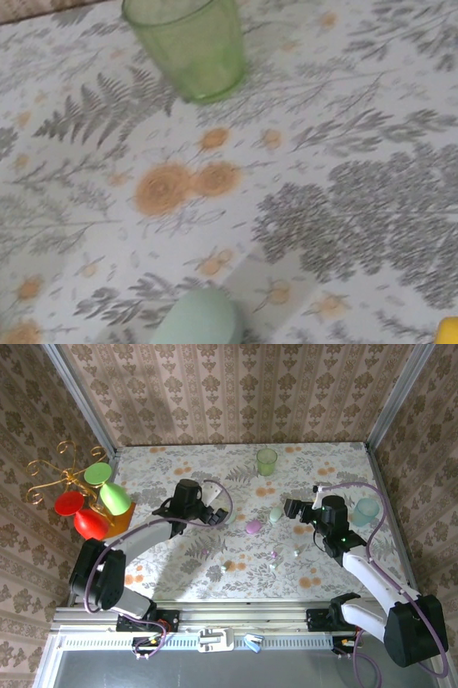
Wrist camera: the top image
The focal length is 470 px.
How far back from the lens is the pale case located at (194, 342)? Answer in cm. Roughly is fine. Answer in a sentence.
The pale case located at (194, 342) sits 25 cm from the camera.
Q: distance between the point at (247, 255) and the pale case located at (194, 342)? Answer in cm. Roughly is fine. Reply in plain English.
Straight-line distance, the point at (247, 255) to the pale case located at (194, 342): 7 cm.
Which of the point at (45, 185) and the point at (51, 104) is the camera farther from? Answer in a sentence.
Of the pair the point at (45, 185) and the point at (51, 104), the one farther out is the point at (51, 104).
